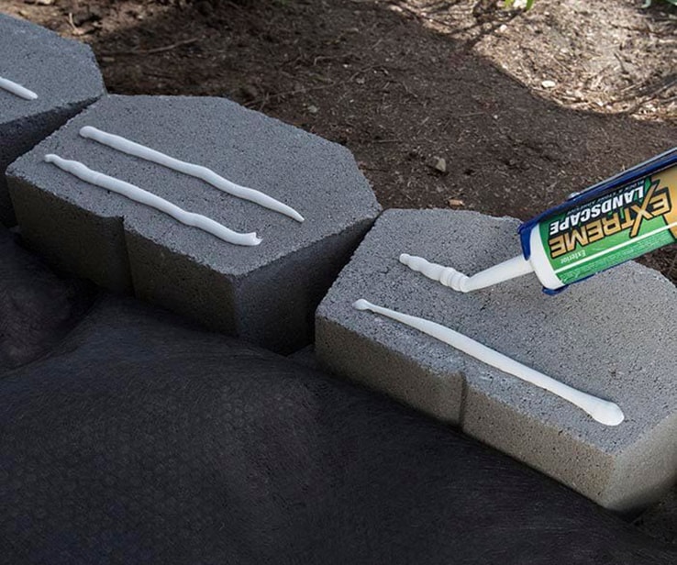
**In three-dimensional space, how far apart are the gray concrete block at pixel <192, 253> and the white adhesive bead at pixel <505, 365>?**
The distance is about 25.4 cm.

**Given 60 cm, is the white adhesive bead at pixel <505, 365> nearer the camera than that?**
no

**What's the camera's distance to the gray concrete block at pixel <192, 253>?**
117.4 cm or so.

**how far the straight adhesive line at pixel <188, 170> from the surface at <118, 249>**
My estimate is 8.4 cm.

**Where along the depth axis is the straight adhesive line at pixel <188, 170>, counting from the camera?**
Around 124.3 cm.

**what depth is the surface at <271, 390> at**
About 110.5 cm.

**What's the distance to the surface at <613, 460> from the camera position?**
Maybe 104.9 cm.

